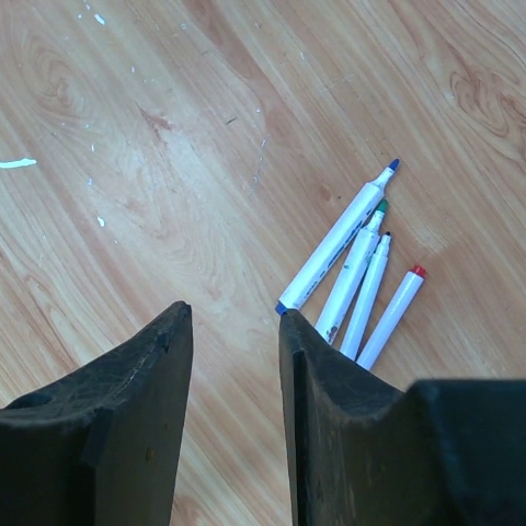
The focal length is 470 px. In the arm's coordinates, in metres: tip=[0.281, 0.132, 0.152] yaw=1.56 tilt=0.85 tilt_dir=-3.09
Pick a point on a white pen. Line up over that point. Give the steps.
White pen: at (345, 227)
Going straight down, the gripper lands at: (263, 282)
Gap right in the image ≈ 0.049 m
Gap up in the image ≈ 0.033 m
Image right, in the arm's axes = (cos(yaw), sin(yaw)) = (cos(1.56), sin(1.56)) = (0.011, 1.000)
Image up, in the arm's axes = (-sin(yaw), cos(yaw)) = (-1.000, 0.011)
Move = gap right × image right + gap up × image up = 0.049 × (0.011, 1.000) + 0.033 × (-1.000, 0.011) = (-0.032, 0.049) m
Target = tip + move = (0.281, 0.132) + (-0.032, 0.049) = (0.249, 0.181) m
Distance to move = √((-0.032)² + 0.049²) = 0.059 m
Already lined up (within 0.02 m)? 0.059 ≥ 0.02, so no
